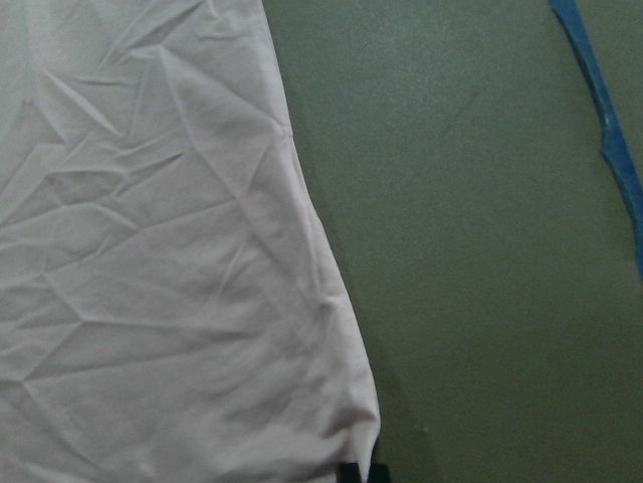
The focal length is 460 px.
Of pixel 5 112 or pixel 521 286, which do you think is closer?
pixel 521 286

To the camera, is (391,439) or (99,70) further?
(99,70)

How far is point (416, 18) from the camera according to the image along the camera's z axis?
0.198 m

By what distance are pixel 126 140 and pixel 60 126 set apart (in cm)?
3.3

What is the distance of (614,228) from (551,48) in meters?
0.077

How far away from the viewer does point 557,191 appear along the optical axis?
17.2cm

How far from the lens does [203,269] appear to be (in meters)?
0.182

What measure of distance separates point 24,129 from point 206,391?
0.146m

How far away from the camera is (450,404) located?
159 millimetres

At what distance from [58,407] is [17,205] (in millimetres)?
88

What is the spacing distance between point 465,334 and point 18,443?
0.172 meters

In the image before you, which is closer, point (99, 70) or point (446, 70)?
point (446, 70)

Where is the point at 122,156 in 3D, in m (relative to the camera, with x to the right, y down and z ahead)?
(-0.086, -0.036, 0.200)

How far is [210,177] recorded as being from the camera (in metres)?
0.192

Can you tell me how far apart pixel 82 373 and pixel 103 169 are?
84 mm

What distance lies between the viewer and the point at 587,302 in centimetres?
16.1

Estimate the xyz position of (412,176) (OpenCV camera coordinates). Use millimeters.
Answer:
(35, -25, 181)

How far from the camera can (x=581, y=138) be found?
0.176m

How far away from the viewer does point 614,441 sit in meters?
0.149

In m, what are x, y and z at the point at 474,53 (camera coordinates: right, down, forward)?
(0.062, -0.076, 0.190)

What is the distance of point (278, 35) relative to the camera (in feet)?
0.673

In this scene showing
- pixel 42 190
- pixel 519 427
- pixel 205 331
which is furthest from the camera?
pixel 42 190

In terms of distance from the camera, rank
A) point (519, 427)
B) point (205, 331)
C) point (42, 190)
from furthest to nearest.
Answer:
point (42, 190), point (205, 331), point (519, 427)
